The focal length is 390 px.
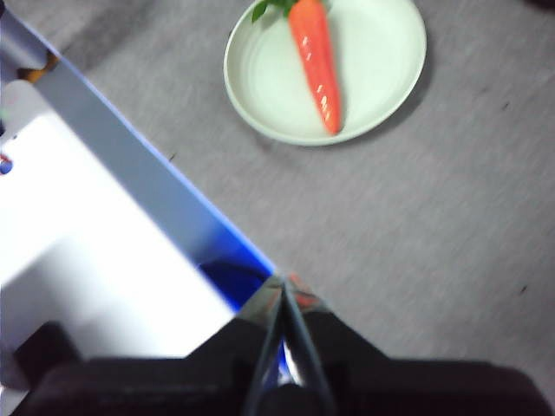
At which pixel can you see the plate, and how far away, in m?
(372, 61), 0.398 m

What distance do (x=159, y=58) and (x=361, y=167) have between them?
267 mm

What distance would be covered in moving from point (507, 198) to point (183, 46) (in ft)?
1.224

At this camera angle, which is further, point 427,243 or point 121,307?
point 121,307

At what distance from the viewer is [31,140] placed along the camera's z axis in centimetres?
45.0

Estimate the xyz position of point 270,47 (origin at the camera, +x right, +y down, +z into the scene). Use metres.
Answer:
(-0.016, -0.174, 0.428)

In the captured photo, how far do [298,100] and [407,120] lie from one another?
0.109 meters

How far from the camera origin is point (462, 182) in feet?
1.142

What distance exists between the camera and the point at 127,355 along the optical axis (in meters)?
0.354

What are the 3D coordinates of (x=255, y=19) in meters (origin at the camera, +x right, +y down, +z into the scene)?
(-0.031, -0.199, 0.417)

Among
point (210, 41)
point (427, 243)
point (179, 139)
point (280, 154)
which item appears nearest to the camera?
point (427, 243)

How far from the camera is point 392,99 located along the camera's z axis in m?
0.369

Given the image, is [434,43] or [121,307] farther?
[434,43]

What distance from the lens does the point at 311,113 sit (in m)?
0.392

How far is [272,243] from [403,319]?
0.427 ft

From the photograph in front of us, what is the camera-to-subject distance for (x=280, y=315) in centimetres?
11.5

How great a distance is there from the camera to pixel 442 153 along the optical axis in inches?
14.16

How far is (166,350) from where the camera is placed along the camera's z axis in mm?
350
